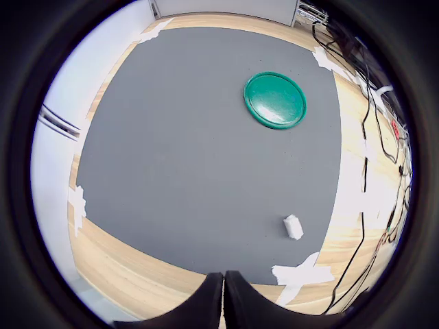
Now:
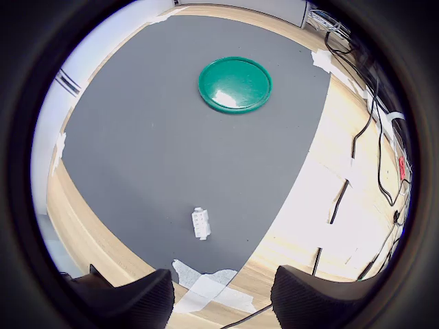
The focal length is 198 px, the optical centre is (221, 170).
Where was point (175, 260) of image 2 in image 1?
[274, 267]
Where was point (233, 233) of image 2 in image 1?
[312, 224]
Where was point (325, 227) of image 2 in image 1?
[361, 196]
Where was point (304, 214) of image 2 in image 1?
[349, 192]
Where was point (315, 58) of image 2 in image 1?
[318, 59]
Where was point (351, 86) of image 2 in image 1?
[347, 76]
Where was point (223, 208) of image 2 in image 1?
[302, 208]
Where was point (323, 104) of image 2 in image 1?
[338, 102]
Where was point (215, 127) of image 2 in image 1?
[276, 144]
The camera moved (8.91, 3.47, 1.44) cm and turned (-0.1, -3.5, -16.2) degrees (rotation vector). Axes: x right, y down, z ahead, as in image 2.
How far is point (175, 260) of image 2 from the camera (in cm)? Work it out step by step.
Match in image 1: (274, 267)
Lens distortion: too large to triangulate
Estimated depth ≈ 18.2 cm
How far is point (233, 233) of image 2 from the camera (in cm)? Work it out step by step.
Match in image 1: (312, 224)
Lens distortion: too large to triangulate
Estimated depth ≈ 18.3 cm
